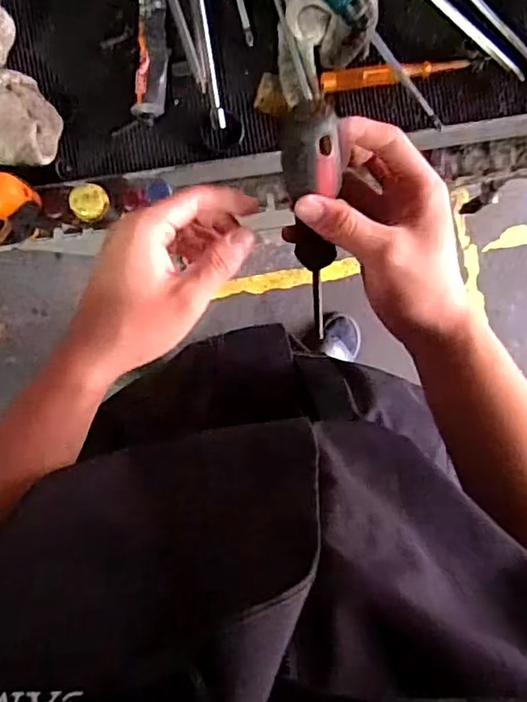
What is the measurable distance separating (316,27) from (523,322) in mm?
1230

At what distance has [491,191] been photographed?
0.898 meters

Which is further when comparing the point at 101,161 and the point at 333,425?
the point at 101,161

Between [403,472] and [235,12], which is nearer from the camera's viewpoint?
[403,472]

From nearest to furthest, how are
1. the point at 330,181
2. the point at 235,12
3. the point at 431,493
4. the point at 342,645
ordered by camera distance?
1. the point at 342,645
2. the point at 431,493
3. the point at 330,181
4. the point at 235,12

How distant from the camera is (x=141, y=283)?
0.330m

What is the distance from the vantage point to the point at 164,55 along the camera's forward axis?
43.3cm

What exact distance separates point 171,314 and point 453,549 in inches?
7.55

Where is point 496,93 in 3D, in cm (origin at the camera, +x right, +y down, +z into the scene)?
(17.9, -20.0, 45.1)

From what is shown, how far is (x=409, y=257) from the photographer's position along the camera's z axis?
0.342 metres

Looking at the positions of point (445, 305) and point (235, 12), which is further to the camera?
point (235, 12)

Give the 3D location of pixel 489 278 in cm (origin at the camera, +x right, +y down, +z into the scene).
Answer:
(56.1, -18.6, 146.8)

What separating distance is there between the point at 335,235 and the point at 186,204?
90 mm

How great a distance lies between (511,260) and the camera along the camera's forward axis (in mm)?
1471

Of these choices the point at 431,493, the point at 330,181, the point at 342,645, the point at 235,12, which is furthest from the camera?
the point at 235,12

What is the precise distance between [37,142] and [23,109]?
0.025 m

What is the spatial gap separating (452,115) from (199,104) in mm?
194

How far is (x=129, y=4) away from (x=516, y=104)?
0.307 meters

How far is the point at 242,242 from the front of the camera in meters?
0.355

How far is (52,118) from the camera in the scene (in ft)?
1.419

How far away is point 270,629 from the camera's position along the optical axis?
0.164 m

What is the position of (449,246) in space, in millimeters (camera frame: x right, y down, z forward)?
(113, -65, 358)

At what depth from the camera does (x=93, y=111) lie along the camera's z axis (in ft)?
1.460
